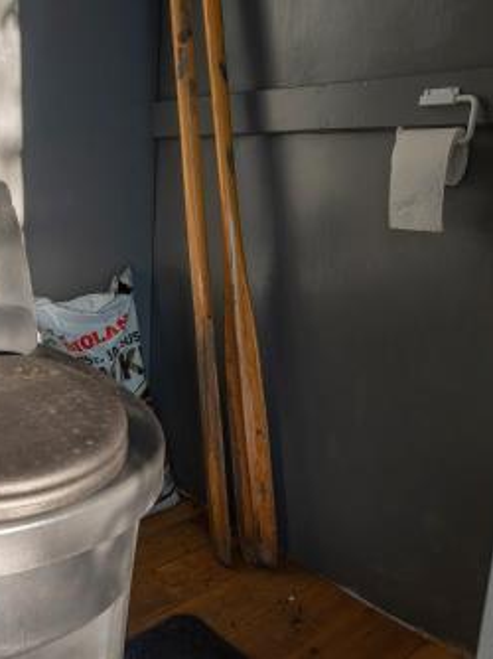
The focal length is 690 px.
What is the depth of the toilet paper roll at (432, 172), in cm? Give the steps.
Edge pixels: (429, 128), (429, 232)
Real size ~ 15.1 cm
Size in the image = 232 - 128 = 104 px
Distance from the camera = focal length * real size / size in the image = 690 * 15.1 / 104 = 100.2 cm
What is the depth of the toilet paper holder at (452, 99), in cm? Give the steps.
Edge pixels: (422, 91), (473, 137)
Real size ~ 9.7 cm
Size in the image = sqrt((473 - 422)**2 + (137 - 91)**2) = 69 px
Distance from the camera = focal length * real size / size in the image = 690 * 9.7 / 69 = 97.0 cm
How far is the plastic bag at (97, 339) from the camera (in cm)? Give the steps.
Edge pixels: (129, 268), (129, 391)
Real size ~ 27.5 cm
Size in the image = 391 - 268 = 123 px
Distance from the camera = focal length * real size / size in the image = 690 * 27.5 / 123 = 154.3 cm
